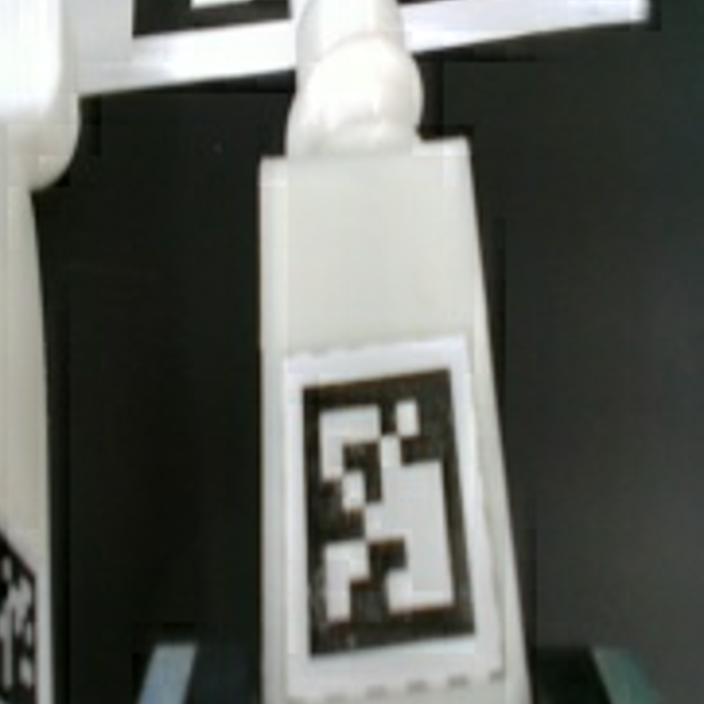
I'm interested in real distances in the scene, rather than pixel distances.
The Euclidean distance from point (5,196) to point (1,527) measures 4.6 cm.
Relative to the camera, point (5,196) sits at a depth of 14.4 cm.
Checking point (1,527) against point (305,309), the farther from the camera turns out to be point (1,527).
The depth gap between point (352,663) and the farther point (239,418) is 8.0 cm.
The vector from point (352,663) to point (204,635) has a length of 7.5 cm.
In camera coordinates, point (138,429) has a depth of 15.3 cm.
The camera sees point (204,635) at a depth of 14.0 cm.
